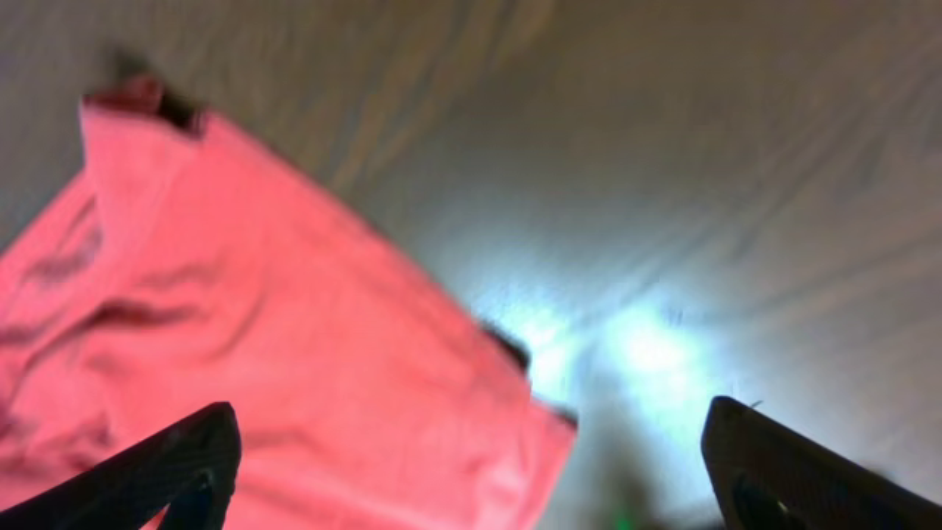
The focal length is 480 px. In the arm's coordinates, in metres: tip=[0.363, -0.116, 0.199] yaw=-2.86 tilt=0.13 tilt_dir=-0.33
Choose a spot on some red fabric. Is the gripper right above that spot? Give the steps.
Red fabric: at (203, 289)
Where the gripper would land: (505, 200)
Gap right in the image ~ -0.214 m
Gap up in the image ~ -0.071 m
Image right, in the arm's axes = (cos(yaw), sin(yaw)) = (cos(-2.86), sin(-2.86)) = (-0.961, -0.278)
Image up, in the arm's axes = (-sin(yaw), cos(yaw)) = (0.278, -0.961)
Move = gap right * image right + gap up * image up = -0.214 * (-0.961, -0.278) + (-0.071) * (0.278, -0.961) = (0.186, 0.128) m
Goal = tip + move = (0.363, -0.116) + (0.186, 0.128) = (0.549, 0.012) m
Distance to move = sqrt(0.186**2 + 0.128**2) = 0.226 m
Lined up (within 0.02 m)? 0.226 >= 0.02, so no
